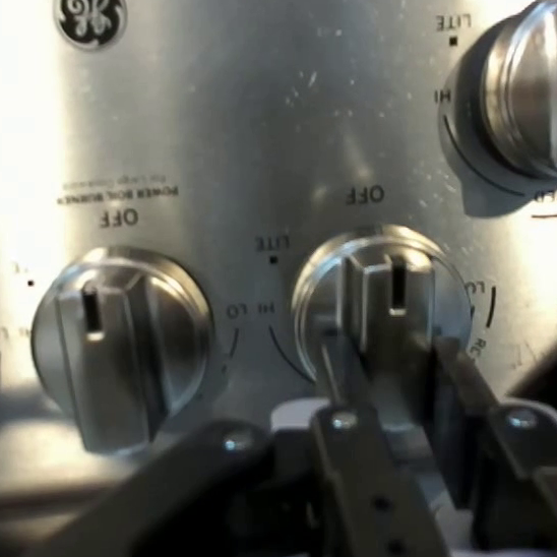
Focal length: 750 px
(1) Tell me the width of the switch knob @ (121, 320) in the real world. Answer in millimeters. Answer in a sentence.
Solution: From the image, the width of the switch knob @ (121, 320) is estimated at 42 mm.
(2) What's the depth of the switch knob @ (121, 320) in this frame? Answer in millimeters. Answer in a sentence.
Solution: The z-distance from the camera to the switch knob @ (121, 320) is 153 mm.
